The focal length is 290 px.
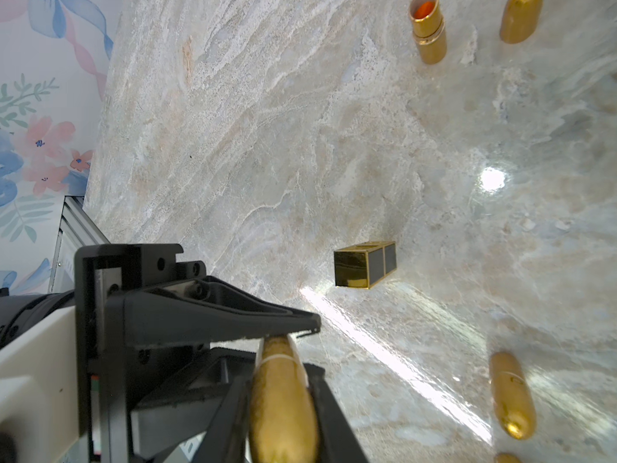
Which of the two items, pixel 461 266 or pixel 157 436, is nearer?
pixel 157 436

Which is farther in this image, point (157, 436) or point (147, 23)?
point (147, 23)

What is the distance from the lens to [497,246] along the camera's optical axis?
0.216m

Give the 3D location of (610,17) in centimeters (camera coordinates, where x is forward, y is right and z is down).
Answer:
(18.6, 17.6, -11.7)

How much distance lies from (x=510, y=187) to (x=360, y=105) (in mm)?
128

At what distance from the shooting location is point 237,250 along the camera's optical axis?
1.090 feet

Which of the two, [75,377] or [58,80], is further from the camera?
[58,80]

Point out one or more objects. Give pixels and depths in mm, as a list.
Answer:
- square gold-and-black lipstick (364, 265): 184 mm
- rounded lipstick cap (280, 399): 76 mm

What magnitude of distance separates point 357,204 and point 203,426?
0.196 m

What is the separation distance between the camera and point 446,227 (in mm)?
230

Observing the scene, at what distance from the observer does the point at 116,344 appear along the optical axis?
0.353ft

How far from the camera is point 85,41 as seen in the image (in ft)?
1.507

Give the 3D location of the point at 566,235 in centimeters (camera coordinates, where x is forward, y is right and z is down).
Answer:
(19.9, 16.2, 0.2)

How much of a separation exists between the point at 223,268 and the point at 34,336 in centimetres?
25.8

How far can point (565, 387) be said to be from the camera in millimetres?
203

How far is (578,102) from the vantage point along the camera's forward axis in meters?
0.194

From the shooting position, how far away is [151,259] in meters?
0.142

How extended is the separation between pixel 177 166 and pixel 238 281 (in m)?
0.172
